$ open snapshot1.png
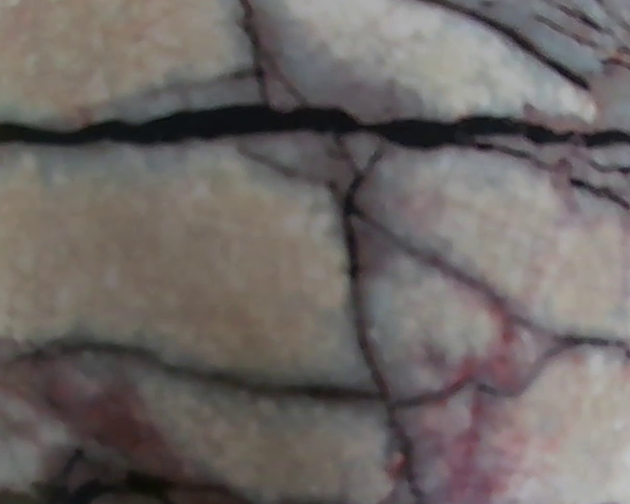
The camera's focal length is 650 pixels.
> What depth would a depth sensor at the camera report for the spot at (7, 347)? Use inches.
3.5
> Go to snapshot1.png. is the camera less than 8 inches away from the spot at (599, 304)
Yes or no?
yes
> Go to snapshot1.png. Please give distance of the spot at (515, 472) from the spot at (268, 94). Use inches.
2.7
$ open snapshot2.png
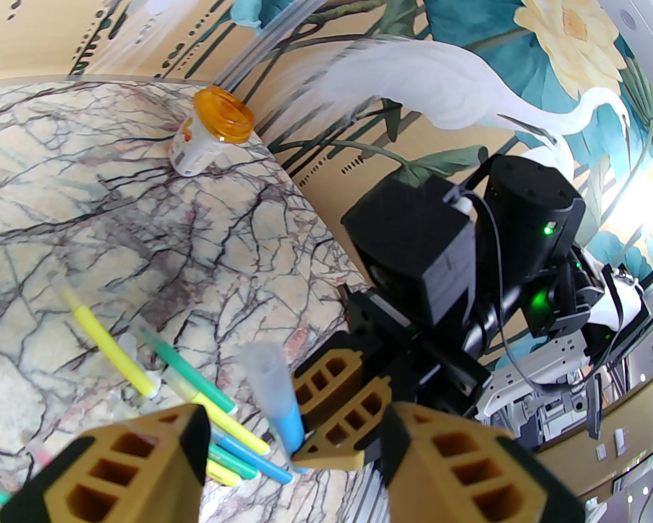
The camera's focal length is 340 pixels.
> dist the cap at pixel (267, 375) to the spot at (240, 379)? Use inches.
10.1
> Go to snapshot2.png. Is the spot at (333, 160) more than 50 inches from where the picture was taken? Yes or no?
no
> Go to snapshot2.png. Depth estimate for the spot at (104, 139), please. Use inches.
14.4
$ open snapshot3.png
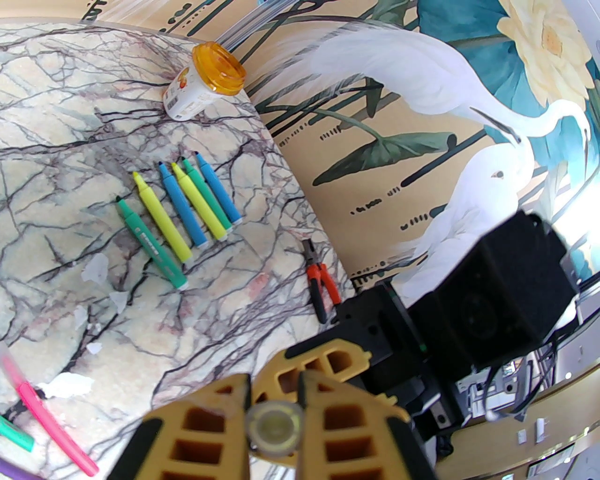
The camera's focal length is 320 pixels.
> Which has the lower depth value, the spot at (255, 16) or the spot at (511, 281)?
spot at (511, 281)
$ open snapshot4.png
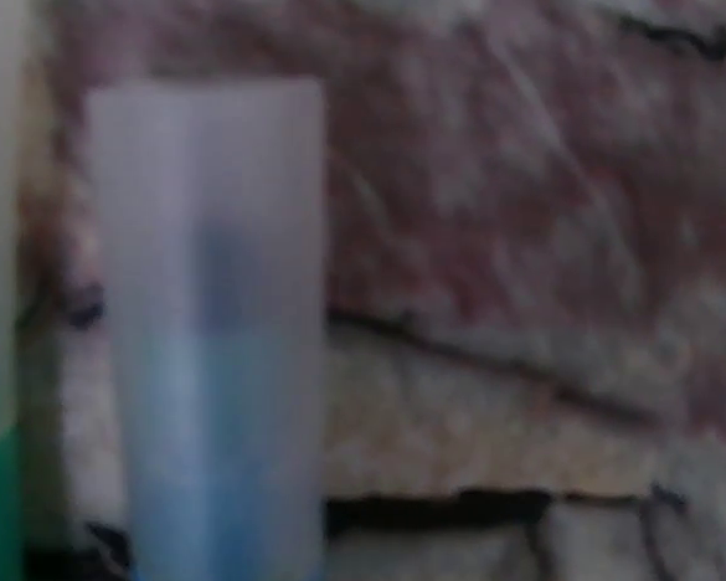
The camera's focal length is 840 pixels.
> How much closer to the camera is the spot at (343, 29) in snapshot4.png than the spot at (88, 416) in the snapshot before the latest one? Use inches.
5.1
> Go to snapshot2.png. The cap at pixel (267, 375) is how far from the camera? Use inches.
4.3
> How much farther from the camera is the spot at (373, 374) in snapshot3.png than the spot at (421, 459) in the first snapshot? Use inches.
1.9
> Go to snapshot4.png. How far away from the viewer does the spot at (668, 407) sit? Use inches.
2.7
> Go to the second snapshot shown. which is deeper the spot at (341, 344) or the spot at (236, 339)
spot at (236, 339)
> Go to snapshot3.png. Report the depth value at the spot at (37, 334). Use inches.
7.3
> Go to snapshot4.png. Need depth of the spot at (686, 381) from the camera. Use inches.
2.7
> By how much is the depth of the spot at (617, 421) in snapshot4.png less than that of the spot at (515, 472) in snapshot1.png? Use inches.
1.0
